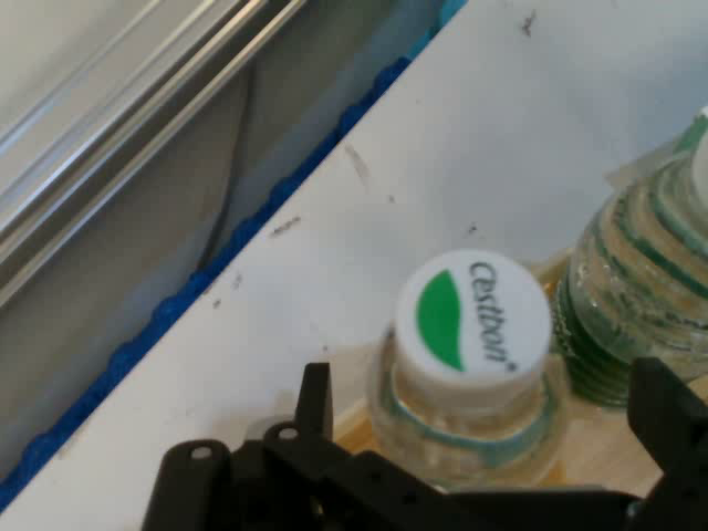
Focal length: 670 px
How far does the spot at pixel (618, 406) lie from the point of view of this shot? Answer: 270 mm
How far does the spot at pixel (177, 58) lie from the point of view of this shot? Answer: 438 mm
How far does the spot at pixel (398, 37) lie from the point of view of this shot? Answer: 807 mm
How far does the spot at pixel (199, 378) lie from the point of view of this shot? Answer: 340 mm
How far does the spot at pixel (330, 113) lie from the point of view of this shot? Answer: 786 mm
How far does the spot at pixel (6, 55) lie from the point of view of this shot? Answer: 449 mm
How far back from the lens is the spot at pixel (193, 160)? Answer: 632 mm
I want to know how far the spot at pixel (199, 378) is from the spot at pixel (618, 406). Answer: 197 mm
